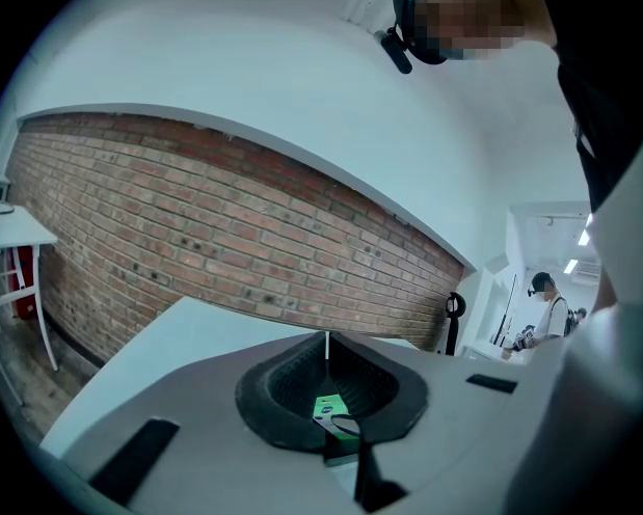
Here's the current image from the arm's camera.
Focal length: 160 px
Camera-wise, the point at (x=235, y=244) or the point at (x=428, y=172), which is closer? The point at (x=235, y=244).
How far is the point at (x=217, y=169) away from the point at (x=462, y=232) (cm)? 144.9 cm.
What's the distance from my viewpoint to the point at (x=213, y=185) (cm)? 51.0 cm.
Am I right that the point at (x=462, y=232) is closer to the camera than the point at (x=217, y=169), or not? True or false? False.
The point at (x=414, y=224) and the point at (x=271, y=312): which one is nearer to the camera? The point at (x=271, y=312).
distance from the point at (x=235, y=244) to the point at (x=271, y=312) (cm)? 31.6 cm.
